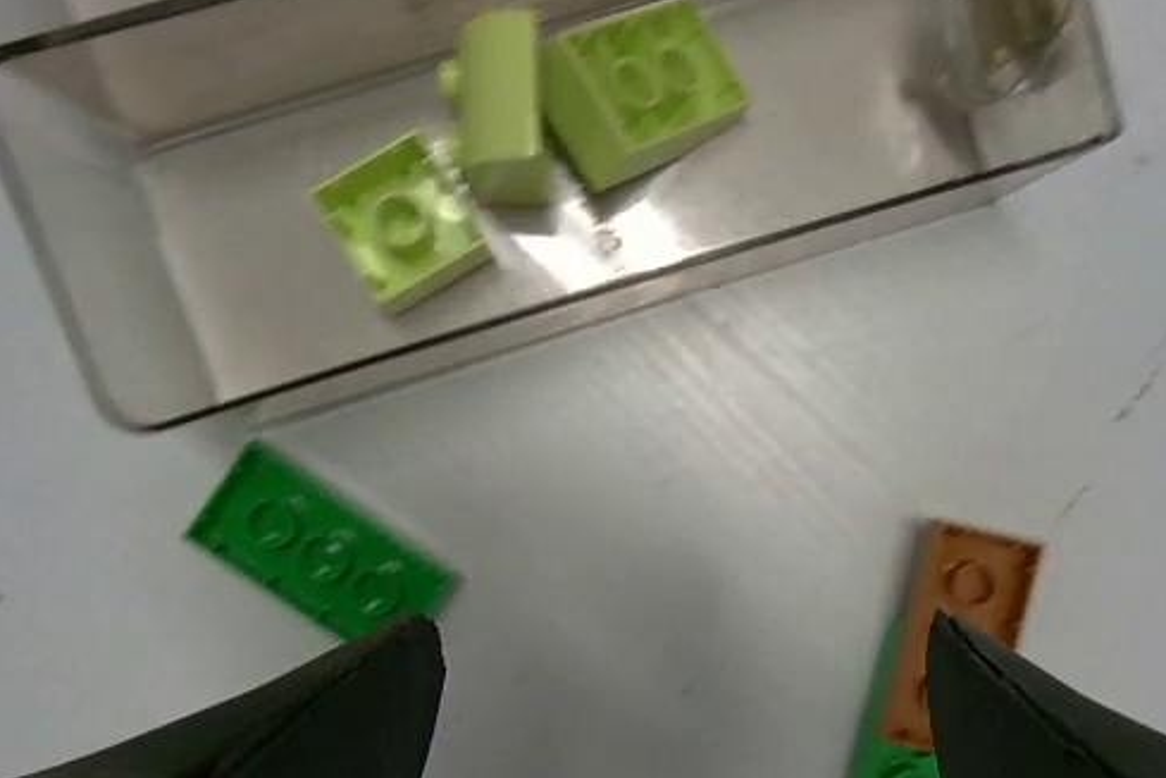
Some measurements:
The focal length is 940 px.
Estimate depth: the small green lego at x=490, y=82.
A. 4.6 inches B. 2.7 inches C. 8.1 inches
C
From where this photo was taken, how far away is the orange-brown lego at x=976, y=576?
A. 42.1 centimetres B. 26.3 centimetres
B
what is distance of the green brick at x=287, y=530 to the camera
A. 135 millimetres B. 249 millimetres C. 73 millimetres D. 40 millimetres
B
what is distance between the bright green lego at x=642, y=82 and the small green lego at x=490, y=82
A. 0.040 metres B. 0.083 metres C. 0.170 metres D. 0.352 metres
A
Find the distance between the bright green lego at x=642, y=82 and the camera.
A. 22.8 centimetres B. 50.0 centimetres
A
